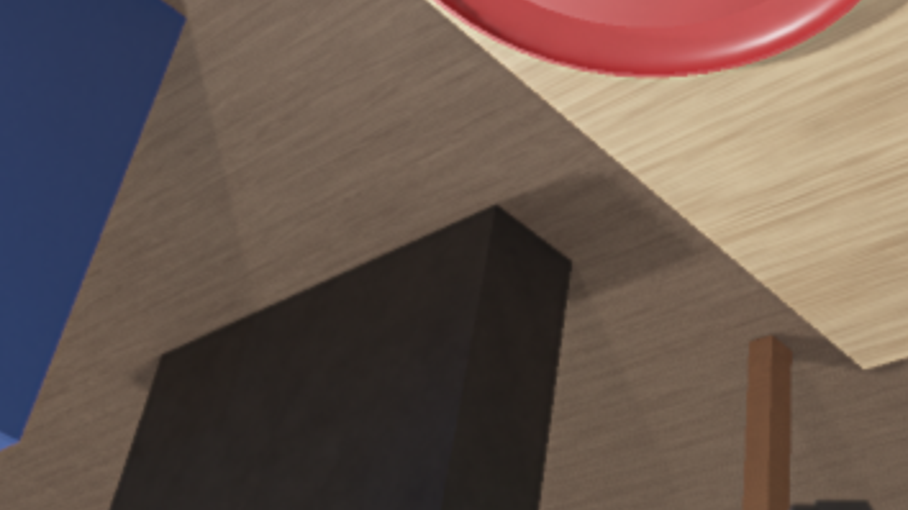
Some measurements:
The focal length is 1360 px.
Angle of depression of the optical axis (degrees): 34
